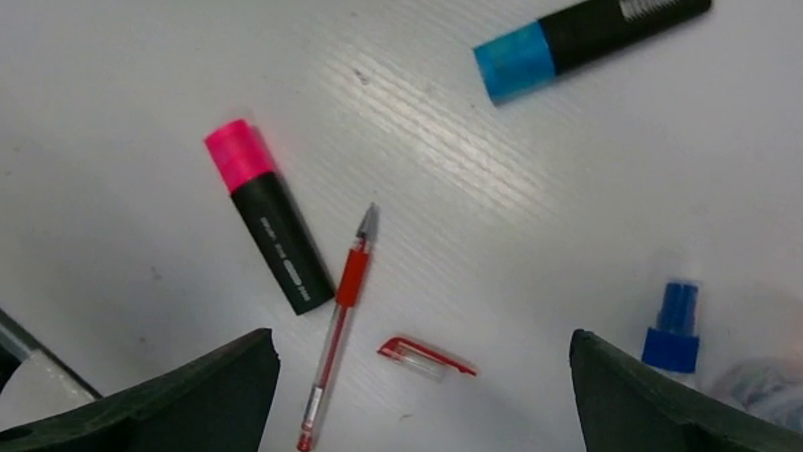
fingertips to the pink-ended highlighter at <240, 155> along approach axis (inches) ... 5.4
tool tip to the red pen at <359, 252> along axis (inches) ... 3.9
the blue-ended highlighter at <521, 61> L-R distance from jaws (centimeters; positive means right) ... 4.1
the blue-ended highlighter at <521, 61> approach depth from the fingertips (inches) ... 5.8
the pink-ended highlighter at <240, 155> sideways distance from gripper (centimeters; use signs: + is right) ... -9.8
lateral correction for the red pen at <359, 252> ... left
